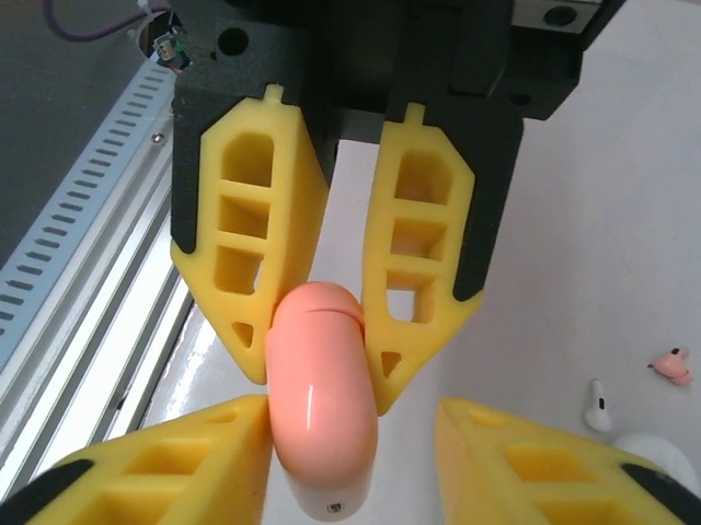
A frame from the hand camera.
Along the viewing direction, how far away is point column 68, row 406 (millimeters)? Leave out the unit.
257

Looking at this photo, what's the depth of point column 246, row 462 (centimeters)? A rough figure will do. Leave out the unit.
7

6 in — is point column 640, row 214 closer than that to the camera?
No.

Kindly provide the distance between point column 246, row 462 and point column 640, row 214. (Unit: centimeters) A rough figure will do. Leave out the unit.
39

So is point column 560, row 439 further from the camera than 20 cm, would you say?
No.

